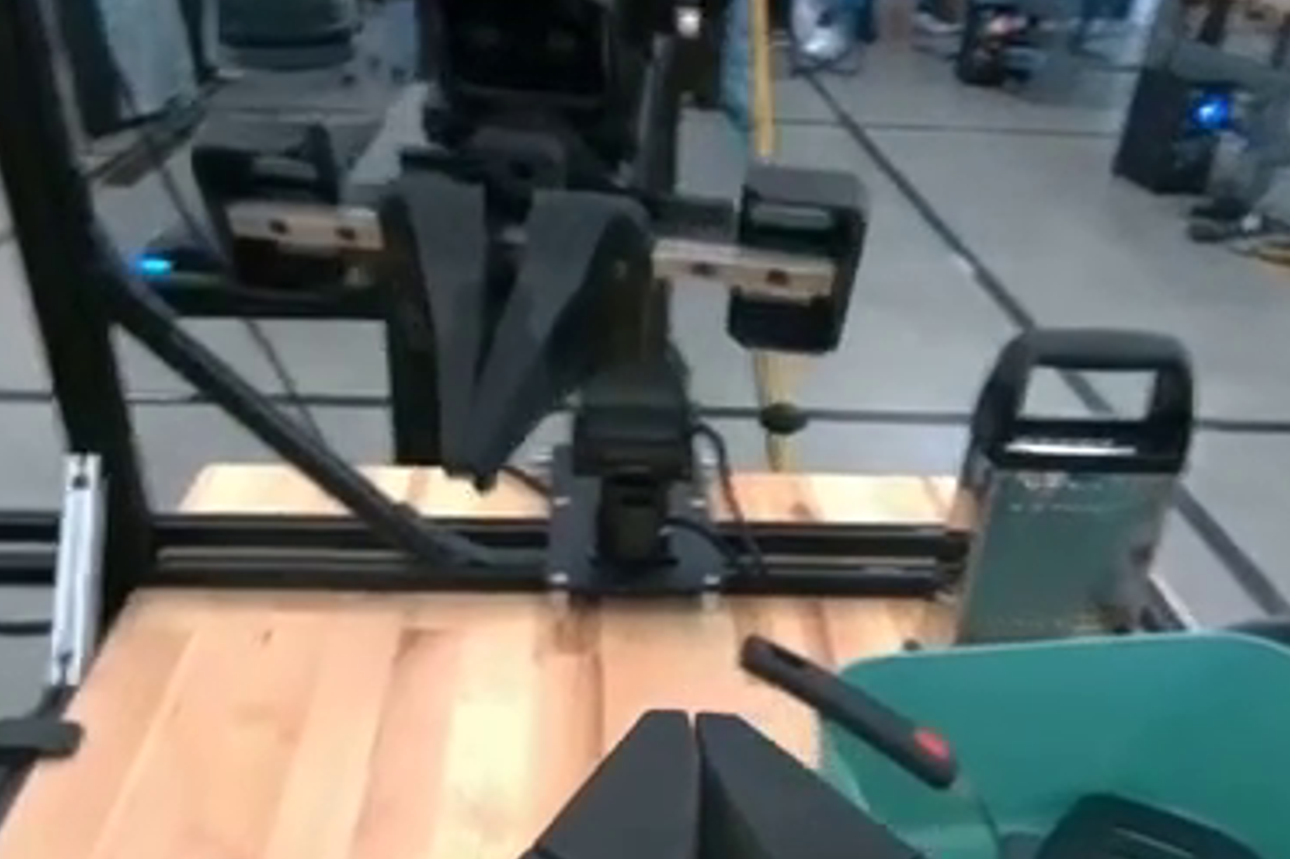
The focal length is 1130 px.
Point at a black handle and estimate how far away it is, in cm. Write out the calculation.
Pixel: (923, 752)
Opposite edges: (745, 642), (957, 774)
Span in pixels = √((957 - 745)² + (774 - 642)²) = 250 px
Physical span ≈ 11.7 cm
Depth = focal length · physical span / span in pixels = 1130 · 11.7 / 250 = 52.9 cm
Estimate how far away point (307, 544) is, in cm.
84.2
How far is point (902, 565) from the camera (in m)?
0.842
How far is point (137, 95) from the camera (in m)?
4.926
